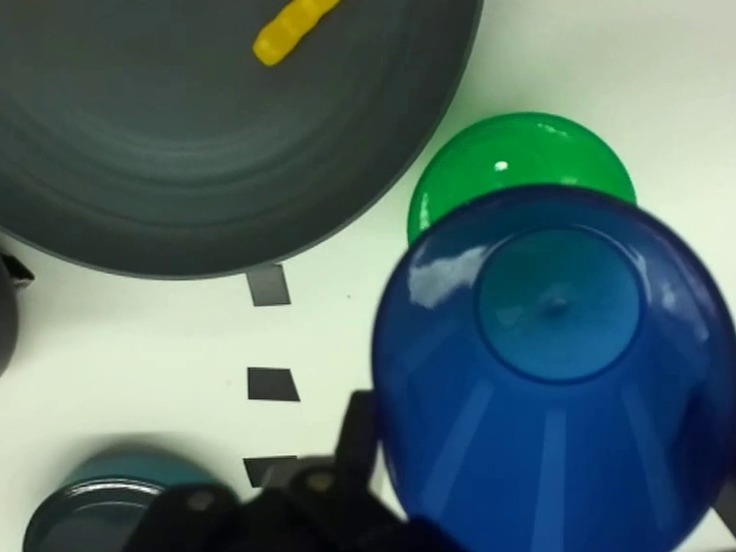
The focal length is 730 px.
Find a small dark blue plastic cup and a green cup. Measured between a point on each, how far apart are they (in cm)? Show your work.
Small dark blue plastic cup: pixel (562, 393), depth ≈ 15.0 cm
Green cup: pixel (522, 148), depth ≈ 25.5 cm
Offset across the image ≈ 7.8 cm
Depth offset = 25.5 − 15.0 = 10.5 cm
Total distance = √(offset across the image² + depth offset²) = √(7.8² + 10.5²) = 13.1 cm
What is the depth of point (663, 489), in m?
0.148
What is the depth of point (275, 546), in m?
0.113
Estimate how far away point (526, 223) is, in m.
0.148
